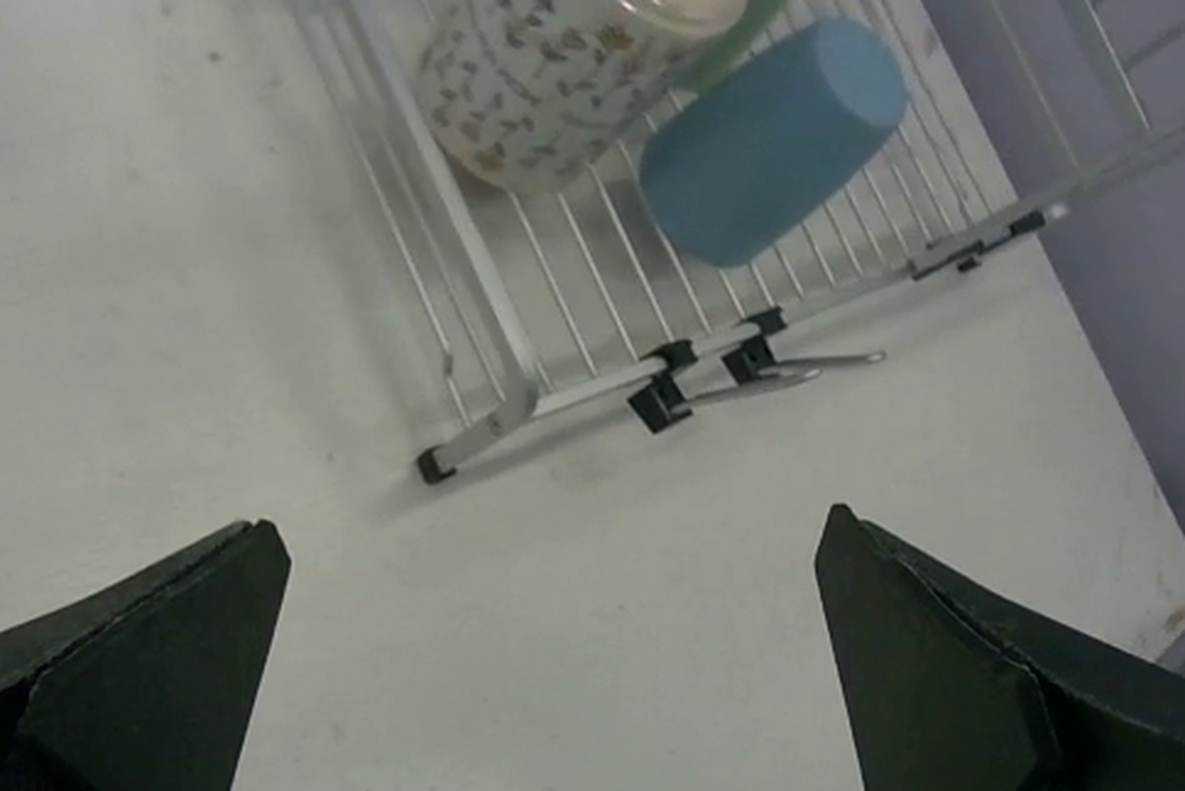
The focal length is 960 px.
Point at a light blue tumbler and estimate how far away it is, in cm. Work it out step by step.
Position in the image: (743, 165)
Endpoints: (659, 226), (892, 57)
Size in pixels = sqrt((892 - 659)^2 + (226 - 57)^2) = 288 px
Real size ≈ 12.2 cm
Distance from the camera = focal length * real size / size in pixels = 960 * 12.2 / 288 = 40.7 cm
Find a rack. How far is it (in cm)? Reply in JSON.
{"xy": [559, 304], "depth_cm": 46.0}
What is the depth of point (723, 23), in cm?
33.5
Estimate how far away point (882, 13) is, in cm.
66.8
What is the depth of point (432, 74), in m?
0.39
